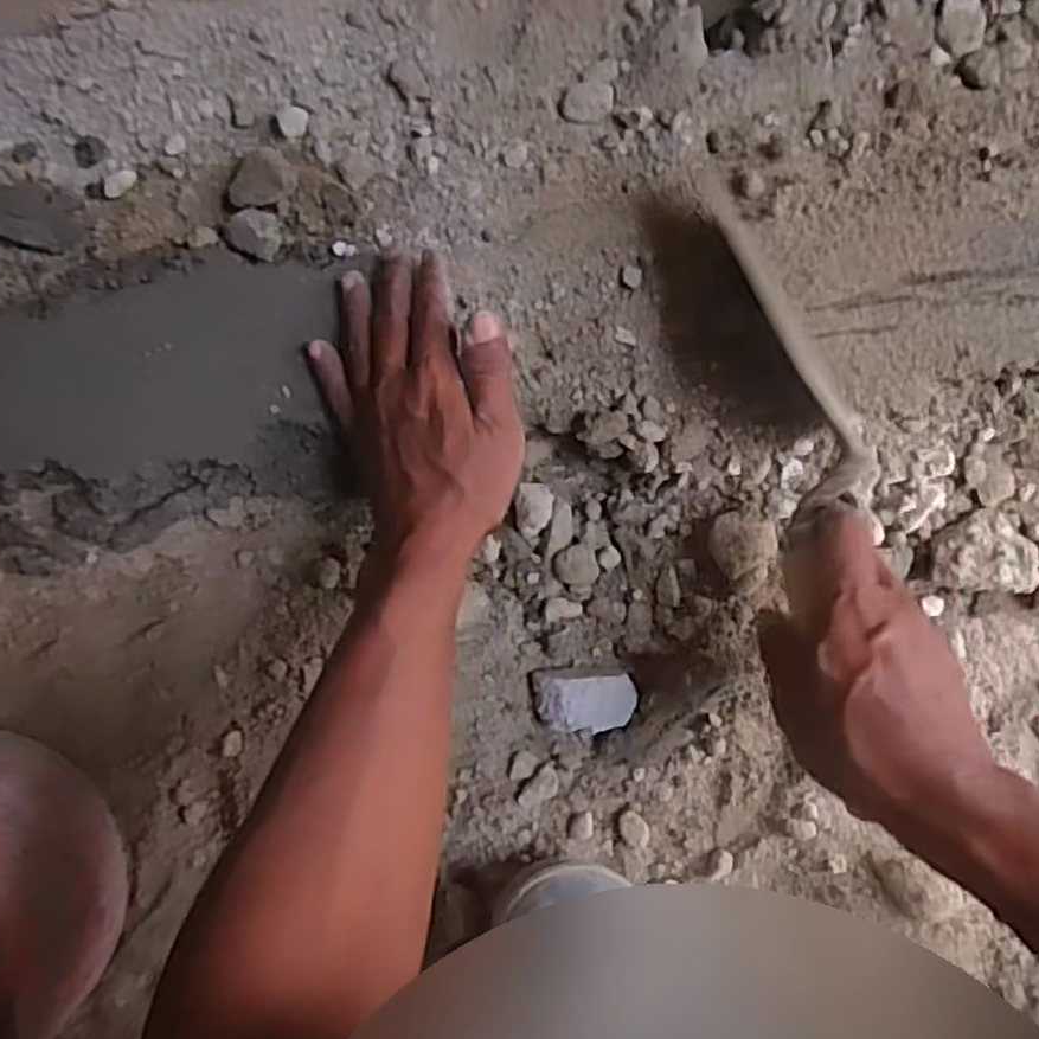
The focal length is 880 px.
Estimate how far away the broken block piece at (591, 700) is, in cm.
49.4
